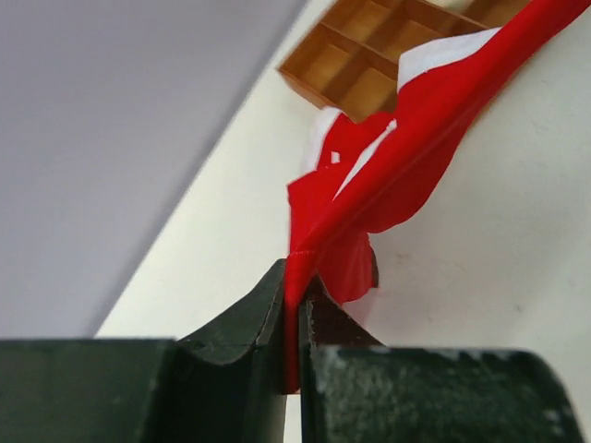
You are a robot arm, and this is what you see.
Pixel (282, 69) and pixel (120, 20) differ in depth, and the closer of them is pixel (120, 20).
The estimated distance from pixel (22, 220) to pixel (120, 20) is 261 millimetres.
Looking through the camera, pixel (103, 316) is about 638 millimetres away.
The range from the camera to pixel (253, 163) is 596 millimetres.
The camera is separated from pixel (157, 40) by 505 millimetres.
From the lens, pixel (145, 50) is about 500 millimetres away.
